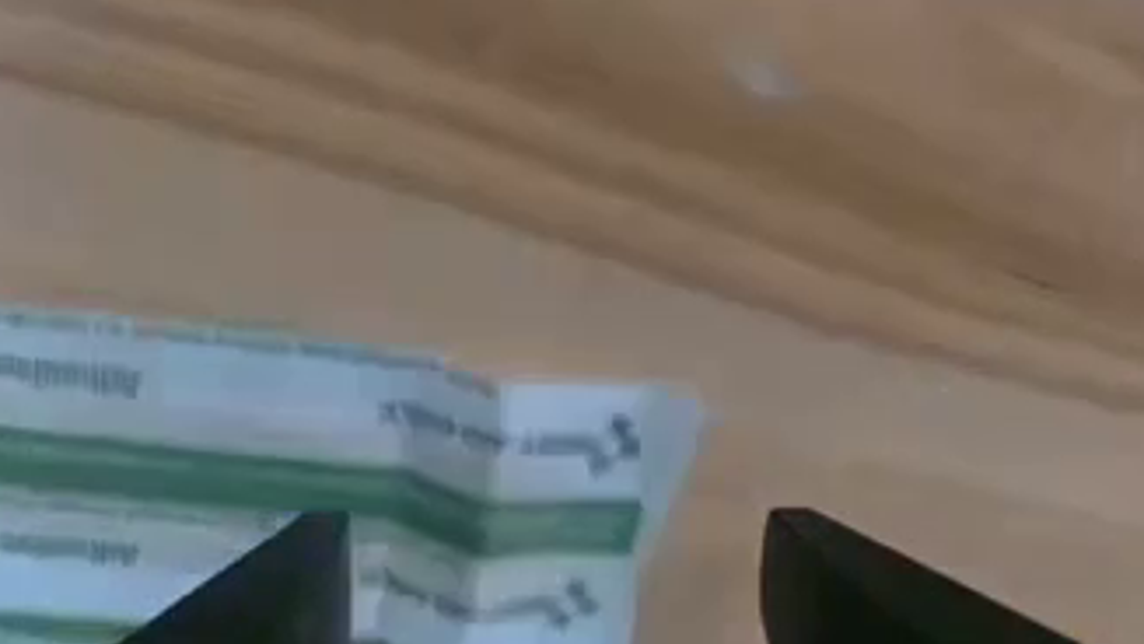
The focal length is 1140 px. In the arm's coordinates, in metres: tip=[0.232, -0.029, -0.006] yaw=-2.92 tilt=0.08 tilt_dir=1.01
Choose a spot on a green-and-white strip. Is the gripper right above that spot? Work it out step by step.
Green-and-white strip: at (243, 484)
Going straight down, the gripper lands at: (568, 482)
Gap right in the image ≈ -0.035 m
Gap up in the image ≈ 0.000 m
Image right, in the arm's axes = (cos(yaw), sin(yaw)) = (cos(-2.92), sin(-2.92)) = (-0.976, -0.220)
Image up, in the arm's axes = (-sin(yaw), cos(yaw)) = (0.220, -0.976)
Move = gap right · image right + gap up · image up = -0.035 · (-0.976, -0.220) + 0.000 · (0.220, -0.976) = (0.034, 0.008) m
New position = tip + move = (0.232, -0.029) + (0.034, 0.008) = (0.266, -0.021) m
Length of the move = √(0.034² + 0.008²) = 0.035 m
Lined up (within 0.02 m)? 0.035 ≥ 0.02, so no
